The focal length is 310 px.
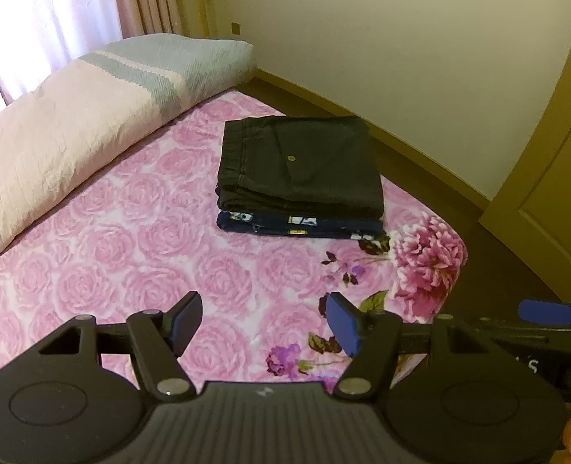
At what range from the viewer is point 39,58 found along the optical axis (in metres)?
1.159

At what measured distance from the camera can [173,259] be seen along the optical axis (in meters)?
0.529

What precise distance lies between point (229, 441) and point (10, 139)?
1.064m

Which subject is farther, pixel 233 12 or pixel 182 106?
pixel 233 12

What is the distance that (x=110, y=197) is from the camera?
0.623m

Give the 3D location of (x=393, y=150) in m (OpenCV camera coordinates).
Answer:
(0.653, -0.482, 1.751)

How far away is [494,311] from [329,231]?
1.148m

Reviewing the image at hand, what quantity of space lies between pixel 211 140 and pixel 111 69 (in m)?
0.512

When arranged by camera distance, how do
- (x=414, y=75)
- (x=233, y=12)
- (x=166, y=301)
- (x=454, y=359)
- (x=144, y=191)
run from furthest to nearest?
1. (x=233, y=12)
2. (x=414, y=75)
3. (x=144, y=191)
4. (x=166, y=301)
5. (x=454, y=359)

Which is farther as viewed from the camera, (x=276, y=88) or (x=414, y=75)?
(x=276, y=88)

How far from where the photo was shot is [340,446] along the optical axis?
4.5 cm

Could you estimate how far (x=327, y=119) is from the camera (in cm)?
61.7

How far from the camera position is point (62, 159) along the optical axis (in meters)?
0.609

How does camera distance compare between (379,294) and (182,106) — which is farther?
(182,106)

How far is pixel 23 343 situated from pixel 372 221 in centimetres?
68.4

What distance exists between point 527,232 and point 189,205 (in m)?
1.552

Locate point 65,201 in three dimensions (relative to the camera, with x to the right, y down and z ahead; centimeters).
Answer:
(-53.8, -7.2, 62.3)

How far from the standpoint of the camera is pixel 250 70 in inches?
34.77

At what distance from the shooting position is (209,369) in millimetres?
419

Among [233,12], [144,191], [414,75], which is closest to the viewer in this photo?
[144,191]

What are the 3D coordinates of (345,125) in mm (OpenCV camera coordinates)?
(127, -221, 614)

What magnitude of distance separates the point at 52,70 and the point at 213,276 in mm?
1809

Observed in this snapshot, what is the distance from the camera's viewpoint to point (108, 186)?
64.4 cm
